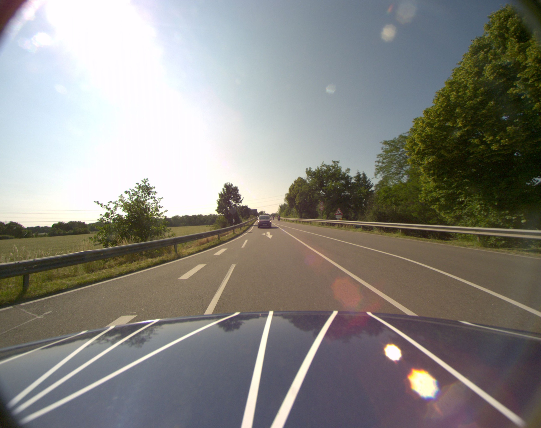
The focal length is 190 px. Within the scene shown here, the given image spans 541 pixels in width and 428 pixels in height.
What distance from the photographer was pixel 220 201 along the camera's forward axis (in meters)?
31.8

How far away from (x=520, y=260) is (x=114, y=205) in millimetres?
16800

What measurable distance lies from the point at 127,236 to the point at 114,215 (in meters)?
1.71

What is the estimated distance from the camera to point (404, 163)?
32.8m

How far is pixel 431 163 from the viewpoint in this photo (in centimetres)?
939

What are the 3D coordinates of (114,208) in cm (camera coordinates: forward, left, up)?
(1010, 833, 43)

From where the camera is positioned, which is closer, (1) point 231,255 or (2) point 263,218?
(1) point 231,255

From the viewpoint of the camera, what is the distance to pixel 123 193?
10028 millimetres

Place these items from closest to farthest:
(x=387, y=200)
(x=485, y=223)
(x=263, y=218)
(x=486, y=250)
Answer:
1. (x=486, y=250)
2. (x=485, y=223)
3. (x=263, y=218)
4. (x=387, y=200)

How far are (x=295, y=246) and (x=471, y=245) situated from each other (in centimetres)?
745

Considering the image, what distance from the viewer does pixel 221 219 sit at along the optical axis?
92.8 feet

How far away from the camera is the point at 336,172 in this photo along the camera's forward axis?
91.9ft

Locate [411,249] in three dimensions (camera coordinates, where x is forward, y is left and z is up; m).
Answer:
(8.33, -6.11, -1.45)

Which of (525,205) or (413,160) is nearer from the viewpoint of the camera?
(525,205)

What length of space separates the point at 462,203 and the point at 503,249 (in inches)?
171

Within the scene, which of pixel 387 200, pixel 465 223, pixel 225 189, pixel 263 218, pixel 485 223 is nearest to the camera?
pixel 485 223

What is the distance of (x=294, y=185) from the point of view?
44.0m

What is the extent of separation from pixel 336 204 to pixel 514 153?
1902cm

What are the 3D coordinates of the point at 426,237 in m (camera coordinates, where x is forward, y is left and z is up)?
(21.56, -17.53, -2.39)

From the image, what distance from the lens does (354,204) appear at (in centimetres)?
2858

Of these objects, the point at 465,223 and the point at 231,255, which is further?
the point at 465,223

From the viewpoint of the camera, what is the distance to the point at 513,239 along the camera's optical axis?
672 cm

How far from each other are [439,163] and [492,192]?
2710mm
